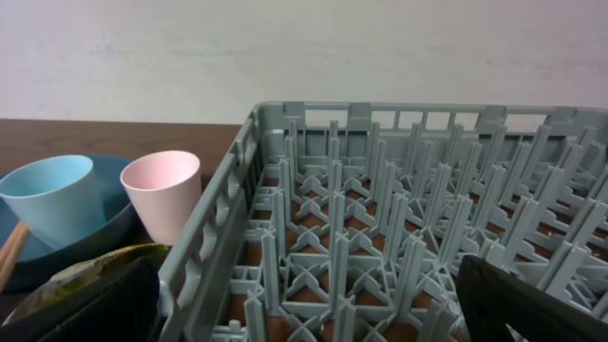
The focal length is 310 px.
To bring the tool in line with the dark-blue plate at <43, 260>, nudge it left.
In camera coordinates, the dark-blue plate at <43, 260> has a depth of 25.9 cm.
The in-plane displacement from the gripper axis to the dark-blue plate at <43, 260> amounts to 22.0 cm to the left and 10.7 cm down.
